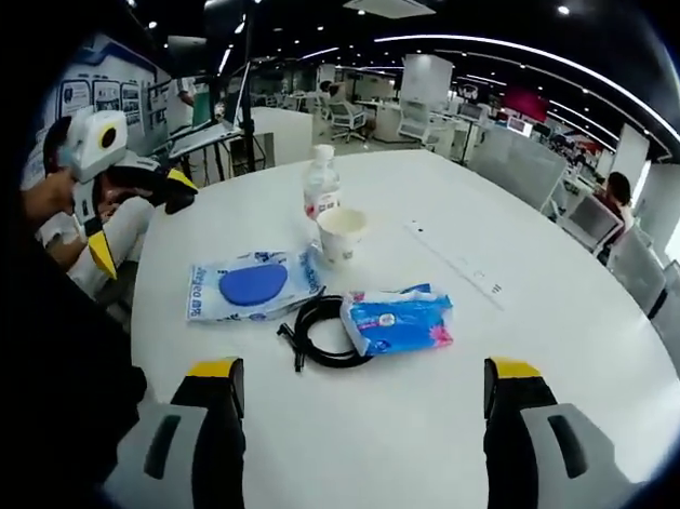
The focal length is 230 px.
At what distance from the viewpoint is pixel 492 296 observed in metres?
0.336

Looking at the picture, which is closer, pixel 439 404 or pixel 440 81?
pixel 439 404

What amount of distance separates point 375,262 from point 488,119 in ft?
13.844

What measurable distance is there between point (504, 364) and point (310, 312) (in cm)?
25.0

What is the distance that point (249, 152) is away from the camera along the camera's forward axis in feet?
2.893

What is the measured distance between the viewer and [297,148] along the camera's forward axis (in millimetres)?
2082

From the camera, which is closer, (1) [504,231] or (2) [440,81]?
(1) [504,231]

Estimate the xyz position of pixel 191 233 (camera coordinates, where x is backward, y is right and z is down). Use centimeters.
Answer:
(-44.7, -34.3, -4.9)

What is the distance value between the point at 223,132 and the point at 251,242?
0.536 metres

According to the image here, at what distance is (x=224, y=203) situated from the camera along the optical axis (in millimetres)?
546

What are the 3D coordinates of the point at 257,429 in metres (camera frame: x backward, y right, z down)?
(-0.187, -0.097, 0.192)

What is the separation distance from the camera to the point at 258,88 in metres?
4.113

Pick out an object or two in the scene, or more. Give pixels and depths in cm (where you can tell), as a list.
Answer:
- pouch (253, 288): 32.7 cm
- cable (318, 333)
- white pillar (426, 80): 368.8 cm
- white table (556, 320)

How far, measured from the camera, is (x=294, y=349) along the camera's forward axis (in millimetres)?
266

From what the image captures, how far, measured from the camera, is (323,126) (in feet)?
13.388

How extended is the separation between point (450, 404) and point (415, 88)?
222.28 inches

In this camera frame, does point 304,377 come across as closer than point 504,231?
Yes

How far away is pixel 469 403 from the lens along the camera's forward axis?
0.206 m
